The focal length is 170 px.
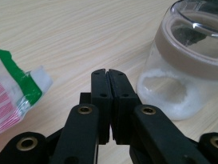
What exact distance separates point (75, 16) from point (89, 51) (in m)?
0.101

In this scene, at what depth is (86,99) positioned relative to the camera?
3.72 inches

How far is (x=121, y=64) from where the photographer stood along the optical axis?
256mm

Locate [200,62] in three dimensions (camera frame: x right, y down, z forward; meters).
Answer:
(0.072, -0.015, 0.143)

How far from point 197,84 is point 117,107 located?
0.109m

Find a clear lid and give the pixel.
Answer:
[212,24]

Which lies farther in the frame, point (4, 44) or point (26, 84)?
point (4, 44)

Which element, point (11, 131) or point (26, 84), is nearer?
point (26, 84)

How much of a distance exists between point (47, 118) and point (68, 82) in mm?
56

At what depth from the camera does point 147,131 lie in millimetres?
63

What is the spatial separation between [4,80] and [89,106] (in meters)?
0.094

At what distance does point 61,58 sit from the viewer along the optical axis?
0.249m

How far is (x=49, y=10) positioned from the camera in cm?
32.6

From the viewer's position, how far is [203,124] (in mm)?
211

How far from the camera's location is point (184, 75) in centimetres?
15.8

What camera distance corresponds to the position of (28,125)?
18.0cm

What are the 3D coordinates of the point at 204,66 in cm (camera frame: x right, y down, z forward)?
(7.6, -1.2, 14.4)

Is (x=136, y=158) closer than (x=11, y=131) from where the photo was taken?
Yes
